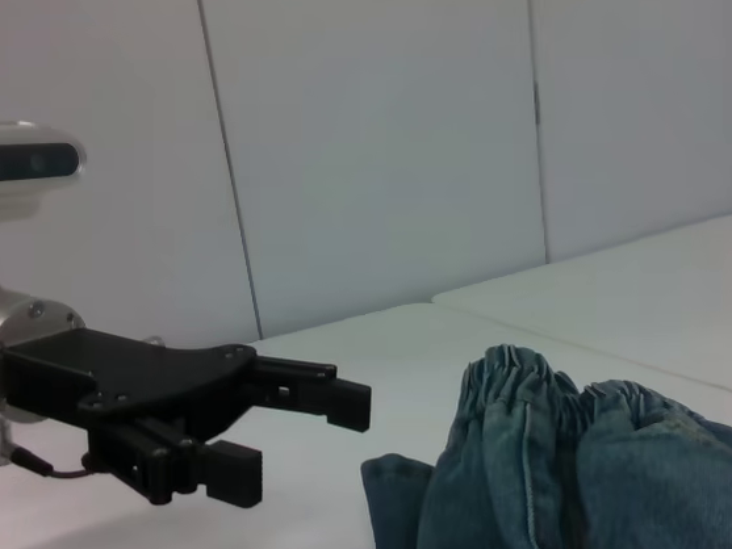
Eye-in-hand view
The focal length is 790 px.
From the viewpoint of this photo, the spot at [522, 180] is 97.7 cm away.
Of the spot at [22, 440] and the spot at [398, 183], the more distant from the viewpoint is the spot at [398, 183].
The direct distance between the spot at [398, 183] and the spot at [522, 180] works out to 16.9 cm.
